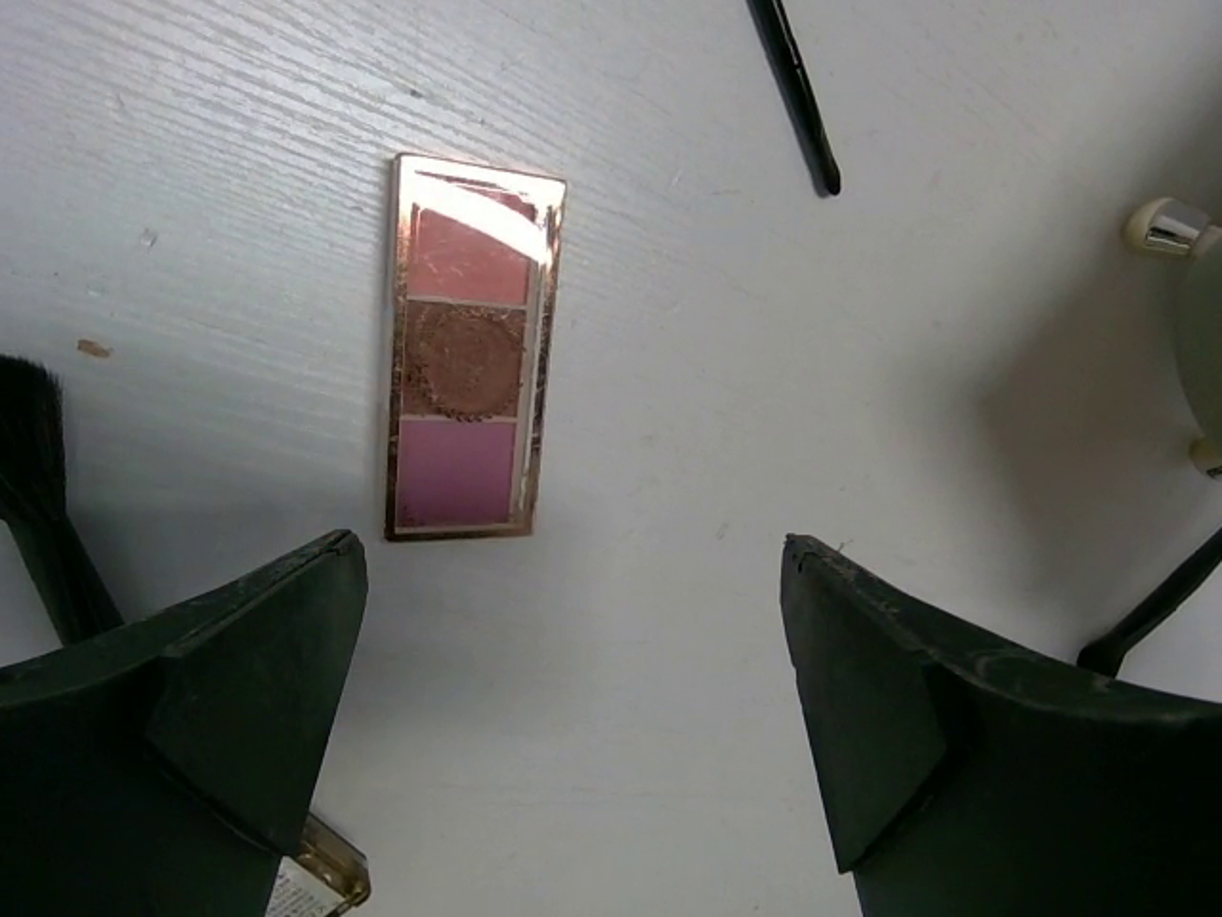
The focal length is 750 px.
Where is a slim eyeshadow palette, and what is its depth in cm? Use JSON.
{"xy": [478, 230], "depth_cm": 20.8}
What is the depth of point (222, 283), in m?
0.186
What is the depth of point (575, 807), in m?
0.280
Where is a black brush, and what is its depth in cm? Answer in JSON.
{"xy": [73, 593], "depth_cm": 18.0}
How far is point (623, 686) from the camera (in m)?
0.274
